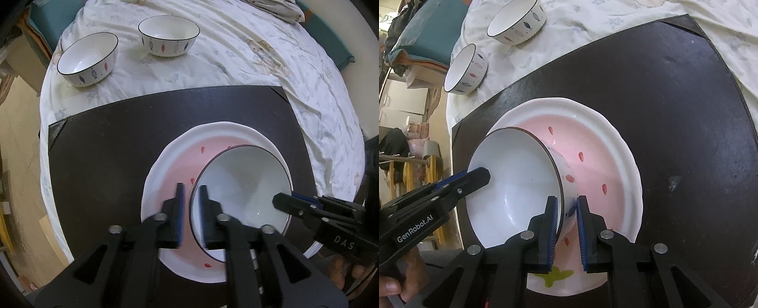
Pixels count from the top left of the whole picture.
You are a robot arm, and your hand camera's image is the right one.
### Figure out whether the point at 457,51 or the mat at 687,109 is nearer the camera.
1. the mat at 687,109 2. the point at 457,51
1.

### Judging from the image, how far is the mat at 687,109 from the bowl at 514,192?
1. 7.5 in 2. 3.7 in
1.

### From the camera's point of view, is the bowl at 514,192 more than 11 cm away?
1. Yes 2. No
1.

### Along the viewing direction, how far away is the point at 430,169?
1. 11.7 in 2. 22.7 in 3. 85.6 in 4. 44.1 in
4.

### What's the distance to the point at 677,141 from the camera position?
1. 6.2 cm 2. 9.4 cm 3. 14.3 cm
3.

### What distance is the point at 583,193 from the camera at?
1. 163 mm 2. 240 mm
1.

